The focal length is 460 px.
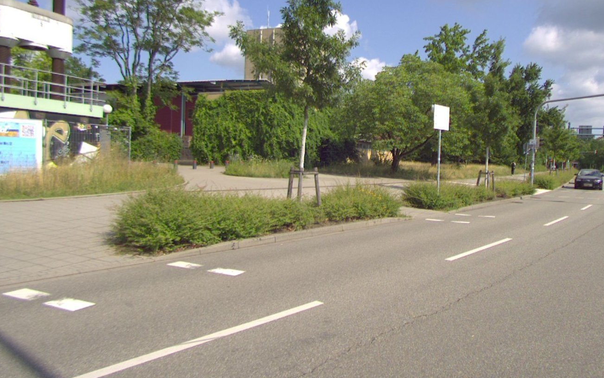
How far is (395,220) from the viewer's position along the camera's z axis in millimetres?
11654

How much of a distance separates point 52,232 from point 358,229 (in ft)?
19.2

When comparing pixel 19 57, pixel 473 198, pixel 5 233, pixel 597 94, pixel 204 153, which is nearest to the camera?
pixel 5 233

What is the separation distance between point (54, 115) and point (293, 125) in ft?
64.1

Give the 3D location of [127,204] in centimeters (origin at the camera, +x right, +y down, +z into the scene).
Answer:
(-268, 21, 741)

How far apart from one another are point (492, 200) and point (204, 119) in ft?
83.4

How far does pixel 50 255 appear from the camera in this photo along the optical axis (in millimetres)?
7014

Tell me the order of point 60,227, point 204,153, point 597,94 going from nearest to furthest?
point 60,227 → point 597,94 → point 204,153

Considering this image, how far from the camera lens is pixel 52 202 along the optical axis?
38.3 feet

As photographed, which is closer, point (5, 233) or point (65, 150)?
point (5, 233)

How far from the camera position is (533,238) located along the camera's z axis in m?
9.11

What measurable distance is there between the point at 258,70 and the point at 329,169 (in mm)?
22447

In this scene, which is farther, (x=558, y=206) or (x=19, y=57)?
(x=19, y=57)

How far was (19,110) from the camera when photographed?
15.3m

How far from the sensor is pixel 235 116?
36.5 m

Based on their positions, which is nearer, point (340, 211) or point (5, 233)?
point (5, 233)

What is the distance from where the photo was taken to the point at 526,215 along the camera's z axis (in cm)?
1358

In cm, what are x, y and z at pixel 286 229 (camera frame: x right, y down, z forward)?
(-29, 78, 943)

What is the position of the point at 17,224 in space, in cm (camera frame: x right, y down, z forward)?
(-515, 62, 891)

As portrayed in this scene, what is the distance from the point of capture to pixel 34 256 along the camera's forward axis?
22.5 feet

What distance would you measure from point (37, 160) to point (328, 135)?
25352 mm

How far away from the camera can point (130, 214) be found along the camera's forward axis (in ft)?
25.7

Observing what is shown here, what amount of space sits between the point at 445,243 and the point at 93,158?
12.5 metres
